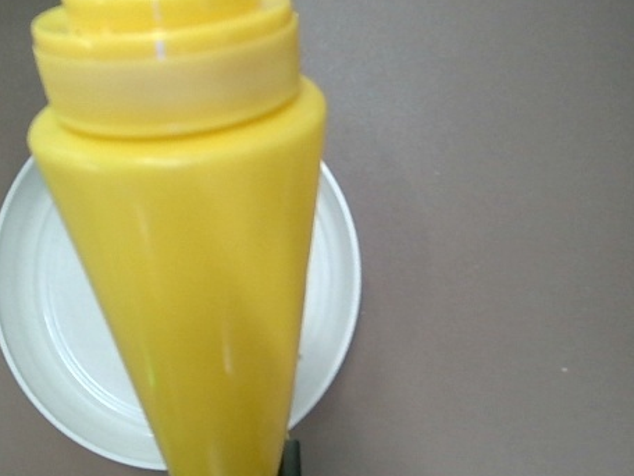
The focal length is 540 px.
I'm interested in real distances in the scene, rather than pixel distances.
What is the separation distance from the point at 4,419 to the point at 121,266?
0.280 meters

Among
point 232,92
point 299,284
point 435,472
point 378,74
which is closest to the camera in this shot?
point 232,92

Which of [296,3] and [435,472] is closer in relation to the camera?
[435,472]

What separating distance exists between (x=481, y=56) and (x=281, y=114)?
0.245 metres

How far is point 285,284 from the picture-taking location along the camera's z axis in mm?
96

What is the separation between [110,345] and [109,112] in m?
0.242

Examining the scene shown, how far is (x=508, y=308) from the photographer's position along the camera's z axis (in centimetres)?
28.6

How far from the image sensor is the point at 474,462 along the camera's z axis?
279 mm

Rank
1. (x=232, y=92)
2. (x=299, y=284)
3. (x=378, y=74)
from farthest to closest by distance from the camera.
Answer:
(x=378, y=74) > (x=299, y=284) > (x=232, y=92)

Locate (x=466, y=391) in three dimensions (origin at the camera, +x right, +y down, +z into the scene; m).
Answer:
(0.078, 0.081, 0.283)

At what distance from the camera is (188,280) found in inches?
3.33

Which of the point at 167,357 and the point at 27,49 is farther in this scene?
the point at 27,49

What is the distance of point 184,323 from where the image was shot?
0.088 meters

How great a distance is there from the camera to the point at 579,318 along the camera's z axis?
0.930 ft

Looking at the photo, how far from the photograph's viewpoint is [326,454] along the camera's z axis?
0.284 metres

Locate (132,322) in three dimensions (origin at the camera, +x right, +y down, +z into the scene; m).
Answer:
(-0.032, 0.015, 0.091)

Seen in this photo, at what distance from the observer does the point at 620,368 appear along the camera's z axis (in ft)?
0.917

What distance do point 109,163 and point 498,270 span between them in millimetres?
247

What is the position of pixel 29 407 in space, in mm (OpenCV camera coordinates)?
(-168, 99, 297)

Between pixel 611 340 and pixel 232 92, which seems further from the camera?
pixel 611 340

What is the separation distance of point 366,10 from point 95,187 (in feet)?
0.863

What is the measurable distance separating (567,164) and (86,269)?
26.6 centimetres

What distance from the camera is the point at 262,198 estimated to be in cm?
8.4
